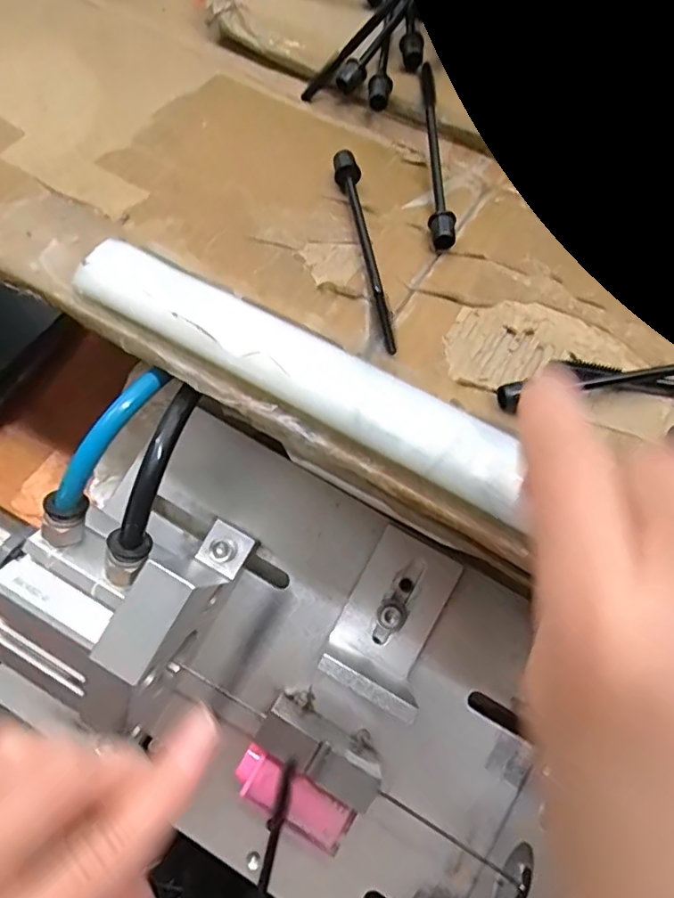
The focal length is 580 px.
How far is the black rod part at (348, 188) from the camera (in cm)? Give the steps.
Opposite edges: (343, 149), (386, 351)
Physical size ≈ 8.2 cm
Apparent size = sqrt((386 - 343)^2 + (351 - 149)^2) = 207 px
Distance = focal length * physical size / apparent size = 580 * 8.2 / 207 = 23.0 cm
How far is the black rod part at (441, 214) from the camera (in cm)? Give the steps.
Opposite edges: (429, 63), (440, 253)
Physical size ≈ 8.3 cm
Apparent size = sqrt((440 - 429)^2 + (253 - 63)^2) = 190 px
Distance = focal length * physical size / apparent size = 580 * 8.3 / 190 = 25.3 cm
